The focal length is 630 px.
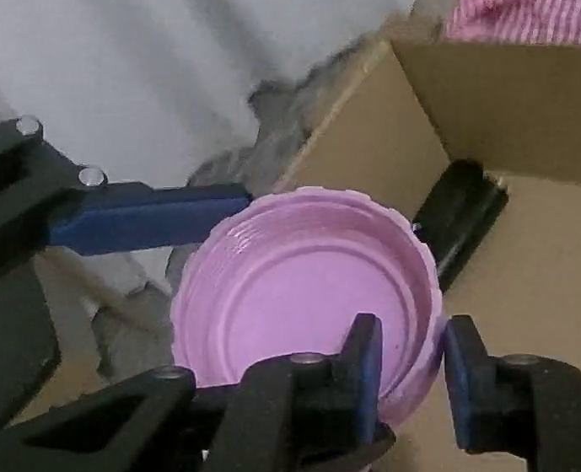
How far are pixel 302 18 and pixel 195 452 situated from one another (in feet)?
4.47

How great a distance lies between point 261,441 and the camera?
2.97 inches

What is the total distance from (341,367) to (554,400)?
3.6cm

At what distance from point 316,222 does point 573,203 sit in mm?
252

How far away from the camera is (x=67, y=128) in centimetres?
112.8

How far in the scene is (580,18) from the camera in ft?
1.37

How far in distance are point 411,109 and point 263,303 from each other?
0.25 m

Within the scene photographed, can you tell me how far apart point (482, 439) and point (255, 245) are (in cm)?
8.2

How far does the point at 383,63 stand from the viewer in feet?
1.14

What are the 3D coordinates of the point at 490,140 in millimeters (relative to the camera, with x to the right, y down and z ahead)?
(122, -58, 367)

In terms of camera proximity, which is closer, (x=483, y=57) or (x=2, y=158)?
(x=2, y=158)

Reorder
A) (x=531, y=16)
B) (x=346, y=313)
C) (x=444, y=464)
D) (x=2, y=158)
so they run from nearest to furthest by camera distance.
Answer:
(x=346, y=313) < (x=2, y=158) < (x=444, y=464) < (x=531, y=16)

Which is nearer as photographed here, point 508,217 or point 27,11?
point 508,217

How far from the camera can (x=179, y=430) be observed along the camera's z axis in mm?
87

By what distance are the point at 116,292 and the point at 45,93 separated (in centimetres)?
38.7

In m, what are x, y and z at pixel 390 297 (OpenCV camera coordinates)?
(0.023, 0.014, 0.145)

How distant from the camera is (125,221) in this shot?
0.17m

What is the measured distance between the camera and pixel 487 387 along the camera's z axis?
0.09m

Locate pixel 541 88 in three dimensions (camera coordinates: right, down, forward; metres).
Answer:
(0.133, -0.079, 0.309)

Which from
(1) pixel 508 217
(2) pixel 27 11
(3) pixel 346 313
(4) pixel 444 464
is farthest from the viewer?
(2) pixel 27 11

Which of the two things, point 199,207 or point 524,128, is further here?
point 524,128

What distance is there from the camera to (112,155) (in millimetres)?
1211

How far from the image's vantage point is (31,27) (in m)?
1.03
